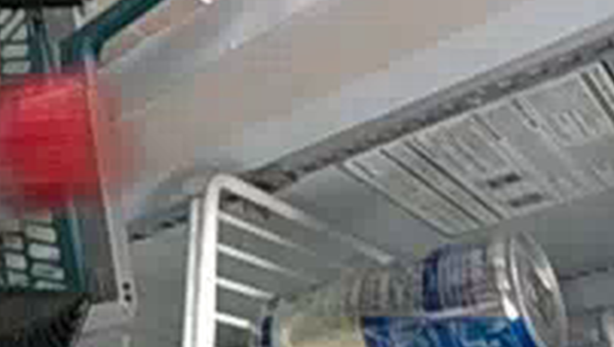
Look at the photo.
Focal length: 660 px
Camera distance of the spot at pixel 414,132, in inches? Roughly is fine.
The distance from the camera to the spot at pixel 414,132 is 13 inches.
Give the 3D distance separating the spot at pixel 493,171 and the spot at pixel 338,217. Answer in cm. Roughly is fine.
The real-world distance between the spot at pixel 493,171 and the spot at pixel 338,217 is approximately 10 centimeters.
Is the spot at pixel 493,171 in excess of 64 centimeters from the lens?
no
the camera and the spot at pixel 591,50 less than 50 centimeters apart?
yes
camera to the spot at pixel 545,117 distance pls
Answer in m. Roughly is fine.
Along the camera's viewing axis, the spot at pixel 545,117 is 0.32 meters out.
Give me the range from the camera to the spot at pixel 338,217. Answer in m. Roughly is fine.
The distance from the camera to the spot at pixel 338,217 is 0.41 meters.
